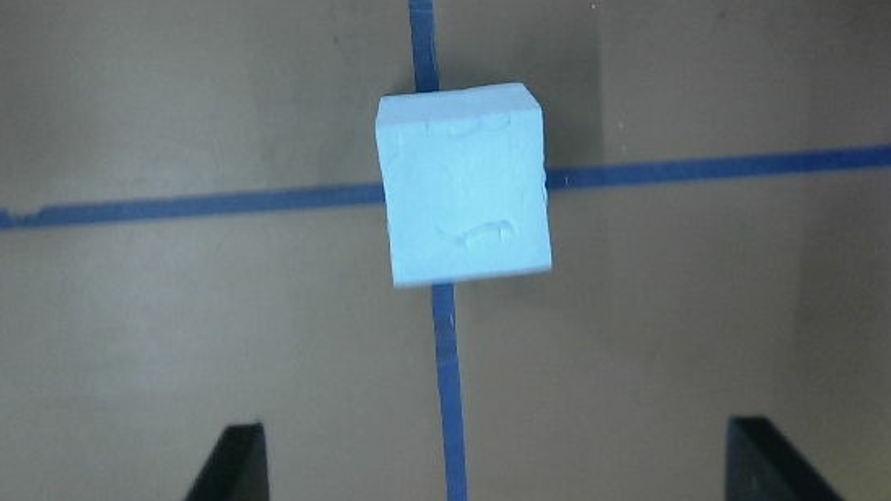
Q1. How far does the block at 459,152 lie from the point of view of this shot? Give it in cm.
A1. It's roughly 26.7 centimetres from the lens.

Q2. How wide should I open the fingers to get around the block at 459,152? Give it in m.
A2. 0.057 metres, roughly.

